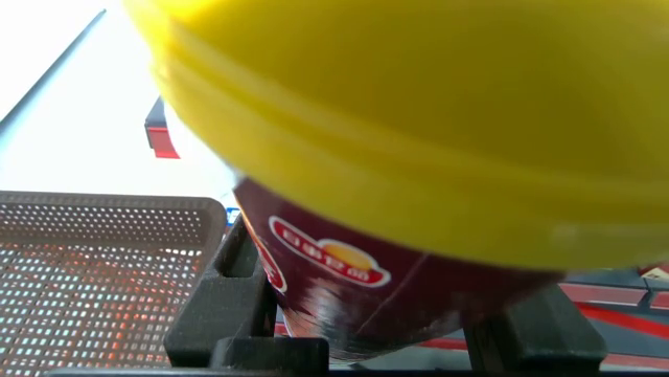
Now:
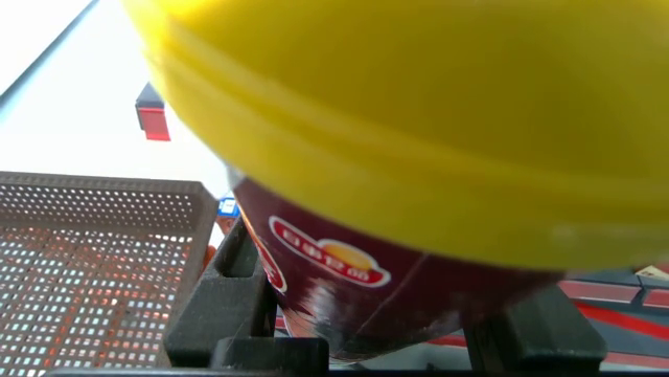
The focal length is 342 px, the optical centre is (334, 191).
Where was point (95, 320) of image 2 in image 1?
[109, 334]
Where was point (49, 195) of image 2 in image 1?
[64, 213]
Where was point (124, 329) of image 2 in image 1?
[138, 342]
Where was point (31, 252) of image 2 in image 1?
[47, 268]
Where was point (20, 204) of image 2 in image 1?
[36, 222]
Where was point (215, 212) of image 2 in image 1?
[224, 226]
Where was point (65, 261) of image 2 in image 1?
[80, 276]
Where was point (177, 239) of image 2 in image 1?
[186, 252]
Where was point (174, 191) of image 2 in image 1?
[182, 207]
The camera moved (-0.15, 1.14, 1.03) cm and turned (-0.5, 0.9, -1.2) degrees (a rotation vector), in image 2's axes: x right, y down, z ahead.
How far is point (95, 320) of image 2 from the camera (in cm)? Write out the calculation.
In image 1: (109, 334)
Lens distortion: small
Corrected for the turn = (109, 334) rotated by (0.5, -0.9, 1.2) degrees = (99, 327)
Parallax in y = 327 - 320 = 7 px, too small to triangulate
Estimated depth ≈ 38.9 cm
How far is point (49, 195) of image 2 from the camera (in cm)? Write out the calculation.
In image 1: (64, 213)
Lens distortion: small
Corrected for the turn = (64, 213) rotated by (0.5, -0.9, 1.2) degrees = (55, 204)
Parallax in y = 204 - 195 = 9 px, too small to triangulate
Estimated depth ≈ 39.1 cm
